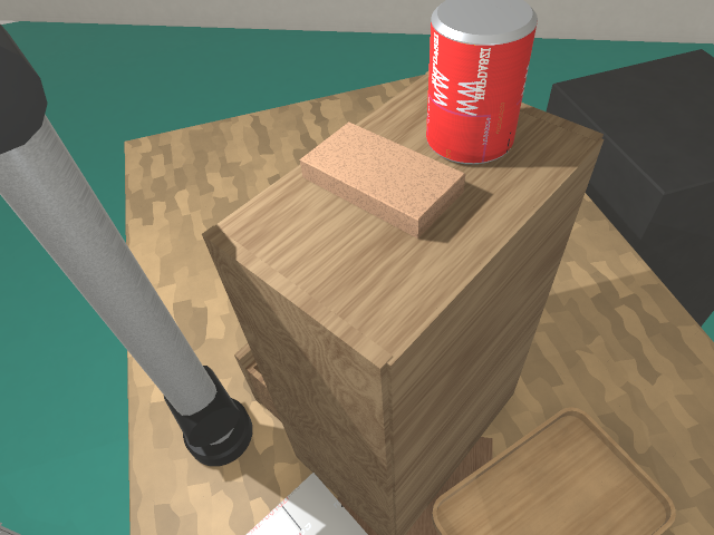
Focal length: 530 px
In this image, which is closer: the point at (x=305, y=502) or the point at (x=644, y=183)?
point at (x=305, y=502)
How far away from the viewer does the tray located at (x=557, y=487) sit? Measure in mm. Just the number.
720
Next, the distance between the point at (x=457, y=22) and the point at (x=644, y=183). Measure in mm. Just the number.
928
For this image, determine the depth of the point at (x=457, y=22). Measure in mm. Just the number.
367
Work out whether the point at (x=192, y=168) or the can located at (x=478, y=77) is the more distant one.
point at (x=192, y=168)
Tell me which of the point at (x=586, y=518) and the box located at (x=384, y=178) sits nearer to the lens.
box located at (x=384, y=178)
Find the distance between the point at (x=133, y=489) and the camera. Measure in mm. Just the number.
759
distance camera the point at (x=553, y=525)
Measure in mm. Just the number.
691
